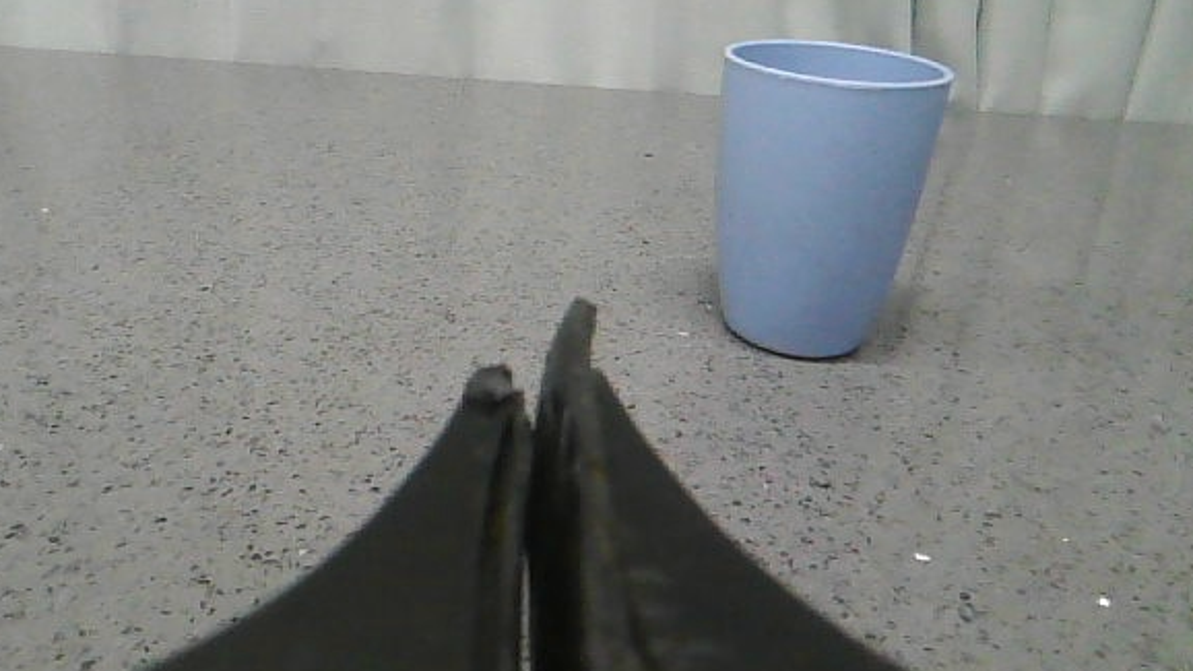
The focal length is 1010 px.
Operator: Which way, left or right in the image, would the blue cup at (826, 195) be shoved if the worktop at (197, 300) were pushed straight into it?
Robot: right
Operator: From the camera's view, the worktop at (197, 300) is not on which side of the blue cup at (826, 195): right or left?
Robot: right
